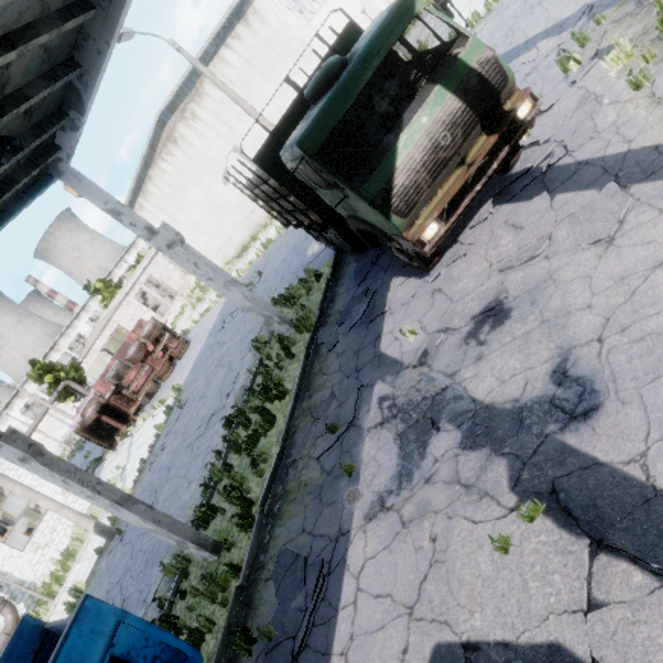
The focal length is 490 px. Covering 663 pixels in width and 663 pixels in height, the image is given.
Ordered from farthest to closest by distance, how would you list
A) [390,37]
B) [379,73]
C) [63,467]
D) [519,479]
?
[379,73] > [63,467] > [390,37] > [519,479]

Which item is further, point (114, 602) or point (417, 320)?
point (114, 602)

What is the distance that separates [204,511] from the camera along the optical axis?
11403 millimetres

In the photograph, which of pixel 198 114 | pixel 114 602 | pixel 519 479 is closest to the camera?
pixel 519 479

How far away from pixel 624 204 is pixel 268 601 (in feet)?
25.1

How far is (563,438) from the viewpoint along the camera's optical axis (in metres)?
5.46

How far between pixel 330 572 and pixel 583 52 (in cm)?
1087

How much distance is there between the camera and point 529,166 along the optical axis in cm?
936

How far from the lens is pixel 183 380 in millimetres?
24108

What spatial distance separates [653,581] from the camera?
405cm

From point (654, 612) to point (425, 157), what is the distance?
638 cm

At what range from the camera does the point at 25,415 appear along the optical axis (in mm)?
63579

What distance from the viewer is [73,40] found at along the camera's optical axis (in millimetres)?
9912

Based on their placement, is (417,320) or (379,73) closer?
(417,320)

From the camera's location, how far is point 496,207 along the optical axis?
31.3ft

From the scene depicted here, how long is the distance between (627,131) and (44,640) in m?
10.7

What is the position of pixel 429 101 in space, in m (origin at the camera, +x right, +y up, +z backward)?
(1.43, 3.50, -7.92)

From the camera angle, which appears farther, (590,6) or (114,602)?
(114,602)

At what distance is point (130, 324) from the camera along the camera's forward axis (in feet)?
141

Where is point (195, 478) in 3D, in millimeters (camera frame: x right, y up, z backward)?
(-4095, -4377, -13824)

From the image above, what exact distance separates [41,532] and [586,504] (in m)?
26.2

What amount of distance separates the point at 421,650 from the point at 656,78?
8.51m

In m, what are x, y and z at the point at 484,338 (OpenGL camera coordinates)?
(2.18, -0.13, -7.52)
